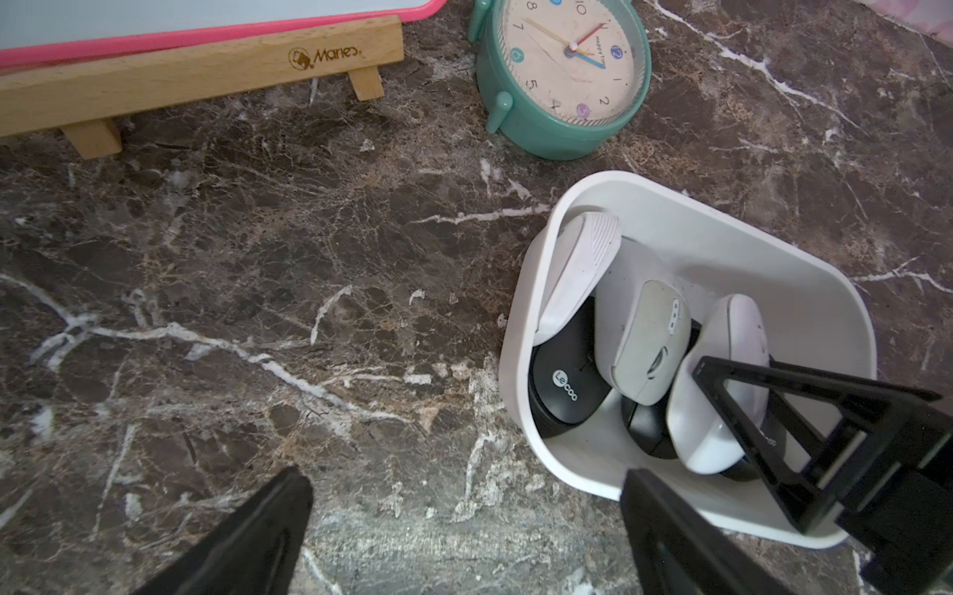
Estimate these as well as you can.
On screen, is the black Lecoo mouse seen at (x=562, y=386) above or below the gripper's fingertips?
Above
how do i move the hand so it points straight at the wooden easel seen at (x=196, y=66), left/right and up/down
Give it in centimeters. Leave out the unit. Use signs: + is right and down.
(-12.5, -10.8)
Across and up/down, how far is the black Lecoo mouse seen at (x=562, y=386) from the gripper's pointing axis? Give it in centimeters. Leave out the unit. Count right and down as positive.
(5.8, 4.8)
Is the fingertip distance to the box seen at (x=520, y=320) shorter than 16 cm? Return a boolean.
True
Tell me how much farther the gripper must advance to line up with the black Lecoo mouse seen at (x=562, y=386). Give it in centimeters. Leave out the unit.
9.5
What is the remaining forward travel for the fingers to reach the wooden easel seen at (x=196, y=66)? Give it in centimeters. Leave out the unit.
12.2
